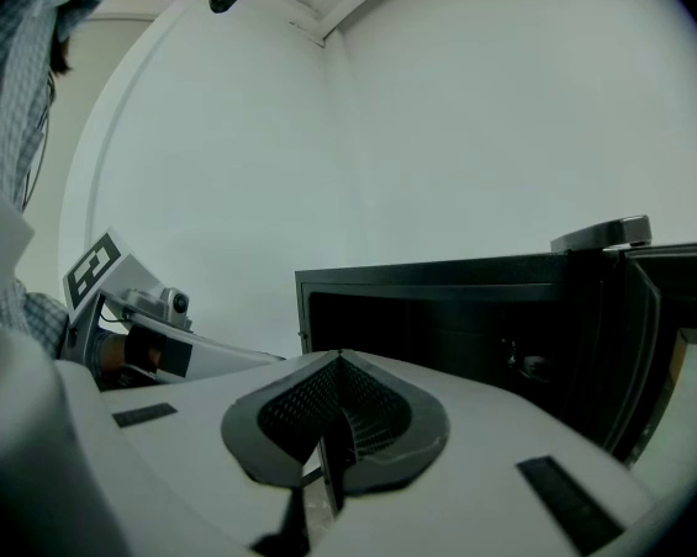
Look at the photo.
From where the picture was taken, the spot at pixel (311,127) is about 65.3 cm away.
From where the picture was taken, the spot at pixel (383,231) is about 68.5 cm away.
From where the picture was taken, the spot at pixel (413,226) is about 60.7 cm away.
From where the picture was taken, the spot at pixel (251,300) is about 51.6 cm away.
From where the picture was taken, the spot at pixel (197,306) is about 41.1 cm away.
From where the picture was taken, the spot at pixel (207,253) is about 42.8 cm away.
